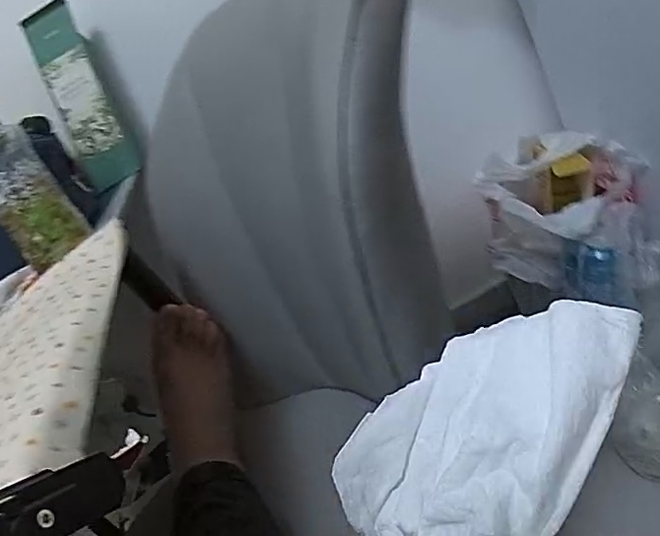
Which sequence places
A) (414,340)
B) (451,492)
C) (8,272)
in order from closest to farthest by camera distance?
1. (451,492)
2. (414,340)
3. (8,272)

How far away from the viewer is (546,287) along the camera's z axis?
104.0 cm

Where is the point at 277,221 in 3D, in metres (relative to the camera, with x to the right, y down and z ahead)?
(-0.055, -0.049, 0.626)

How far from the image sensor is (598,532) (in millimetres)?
801

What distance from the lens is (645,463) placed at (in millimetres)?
806

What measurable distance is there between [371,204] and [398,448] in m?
0.220

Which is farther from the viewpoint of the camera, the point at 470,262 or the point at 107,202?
the point at 470,262

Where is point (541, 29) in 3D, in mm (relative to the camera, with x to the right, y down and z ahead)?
(354, -467, 1030)

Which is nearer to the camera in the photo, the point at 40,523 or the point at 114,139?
the point at 40,523

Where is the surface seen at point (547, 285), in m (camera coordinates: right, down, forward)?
(0.371, 0.022, 1.001)

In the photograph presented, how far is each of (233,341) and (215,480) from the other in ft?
0.668

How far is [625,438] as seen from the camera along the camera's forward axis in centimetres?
81.3

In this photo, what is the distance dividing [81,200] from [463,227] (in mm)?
773

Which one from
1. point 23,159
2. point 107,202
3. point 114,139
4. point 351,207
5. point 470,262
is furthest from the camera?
point 470,262

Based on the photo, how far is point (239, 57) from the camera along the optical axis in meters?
0.595

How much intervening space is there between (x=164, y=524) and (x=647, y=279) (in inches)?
31.97

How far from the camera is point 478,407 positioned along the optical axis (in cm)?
13.2

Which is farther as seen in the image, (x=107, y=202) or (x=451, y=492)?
(x=107, y=202)

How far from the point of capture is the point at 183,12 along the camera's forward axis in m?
0.995

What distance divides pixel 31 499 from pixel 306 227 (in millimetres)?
469

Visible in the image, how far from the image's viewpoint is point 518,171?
3.500ft

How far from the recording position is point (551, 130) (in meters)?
1.196

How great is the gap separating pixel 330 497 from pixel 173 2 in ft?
2.848
